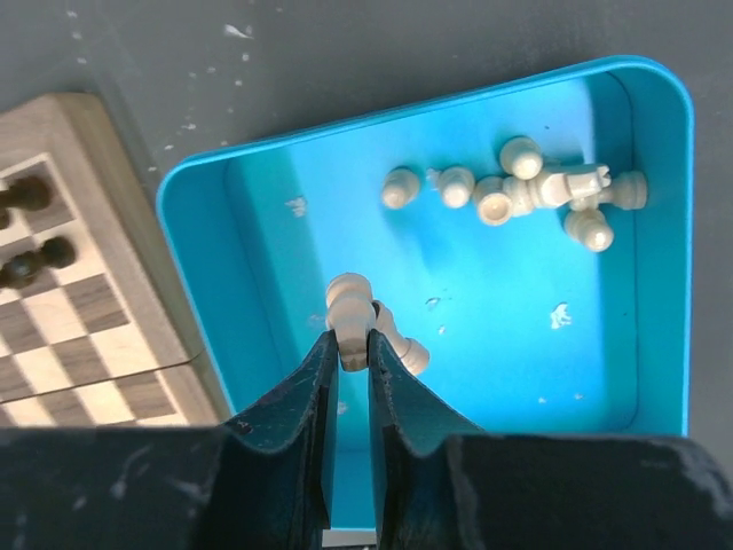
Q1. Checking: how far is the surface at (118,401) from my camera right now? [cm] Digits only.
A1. 26

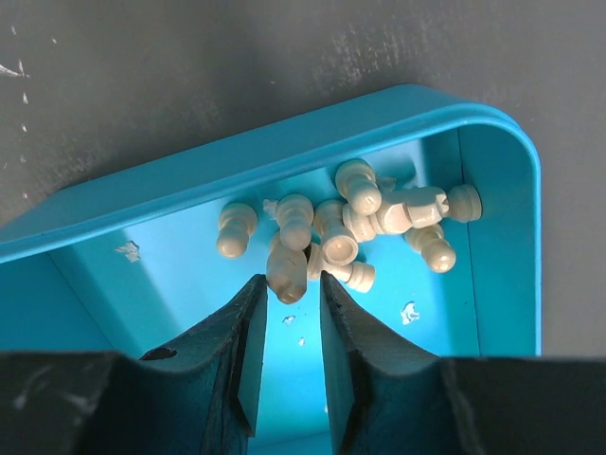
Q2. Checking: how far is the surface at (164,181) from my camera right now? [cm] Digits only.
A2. 12

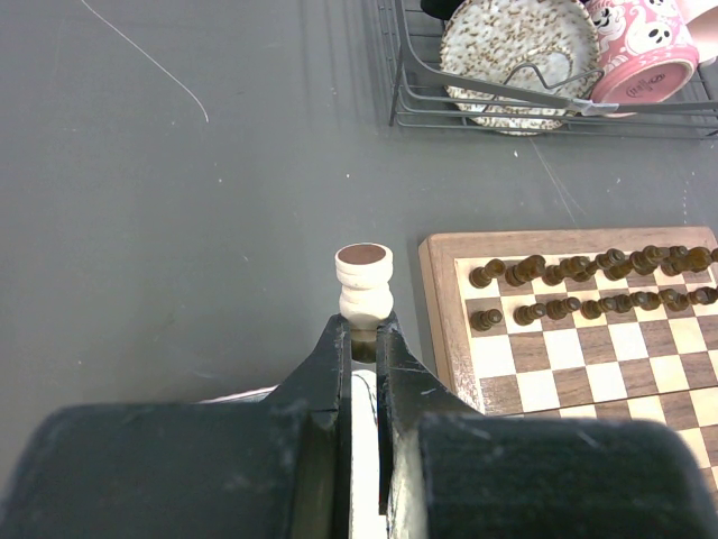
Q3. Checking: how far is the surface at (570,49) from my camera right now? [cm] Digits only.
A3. 35

